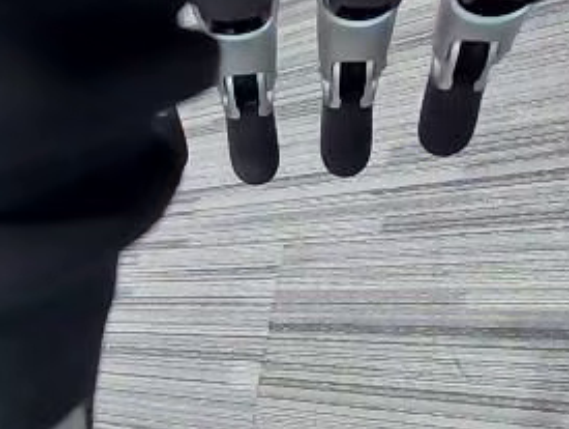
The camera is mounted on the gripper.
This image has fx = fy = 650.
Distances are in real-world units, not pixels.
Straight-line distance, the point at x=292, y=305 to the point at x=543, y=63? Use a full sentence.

In the real scene, the point at x=292, y=305 and the point at x=543, y=63 are separated by 302 millimeters, point to point.

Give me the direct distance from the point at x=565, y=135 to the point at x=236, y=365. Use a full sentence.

The point at x=236, y=365 lies at a distance from the point at x=565, y=135 of about 348 millimeters.

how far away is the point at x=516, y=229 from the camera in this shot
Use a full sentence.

Seen from the camera, the point at x=516, y=229 lies at a depth of 533 millimeters.

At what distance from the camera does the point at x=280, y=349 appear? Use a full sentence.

The camera depth at the point at x=280, y=349 is 603 millimeters.

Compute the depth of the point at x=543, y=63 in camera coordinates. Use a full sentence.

The z-distance from the camera to the point at x=543, y=63 is 588 millimeters.

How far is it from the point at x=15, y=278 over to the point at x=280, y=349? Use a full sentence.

The 3D distance between the point at x=15, y=278 and the point at x=280, y=349 comes to 558 millimeters.

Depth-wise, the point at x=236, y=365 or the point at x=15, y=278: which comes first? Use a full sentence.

Of the point at x=236, y=365 and the point at x=15, y=278, the one in front from the camera's view is the point at x=15, y=278.

